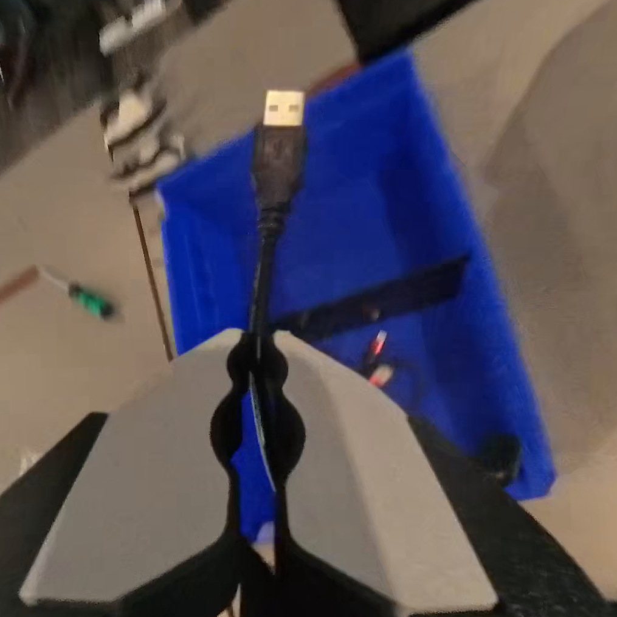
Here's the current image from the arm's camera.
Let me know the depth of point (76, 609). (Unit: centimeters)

5.5 cm

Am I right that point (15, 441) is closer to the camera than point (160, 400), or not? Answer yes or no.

No

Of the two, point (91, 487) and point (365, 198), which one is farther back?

Point (365, 198)

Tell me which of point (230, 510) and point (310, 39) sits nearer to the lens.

Point (230, 510)

